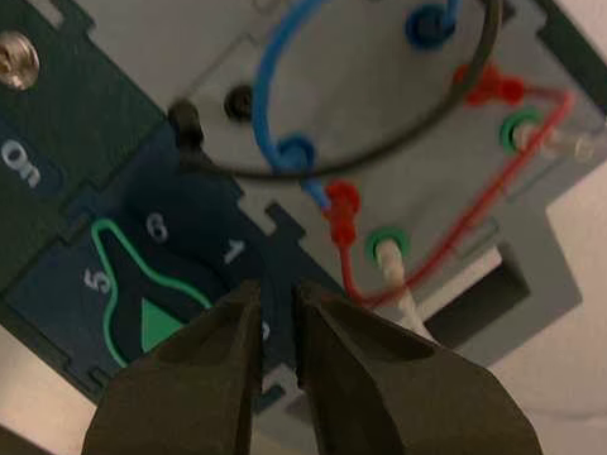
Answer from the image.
Is the spot at [551, 89] nearer the camera than the spot at [221, 401] is? Return JSON.
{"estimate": false}
Less than 200 mm from the camera: is that where the spot at [43, 4] is? Return JSON.
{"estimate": true}
Give me the depth of the spot at [339, 125]. I need it in mm. Return JSON.
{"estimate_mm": 178}
Where along the depth axis is the spot at [135, 73], counting from the camera? I need it in mm. Return JSON.
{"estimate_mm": 172}
In this picture, how far from the camera is the spot at [357, 164]? I need it in mm. Return JSON.
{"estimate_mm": 180}
Find the depth of the spot at [536, 307]. I need it in mm. Return JSON.
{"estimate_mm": 201}
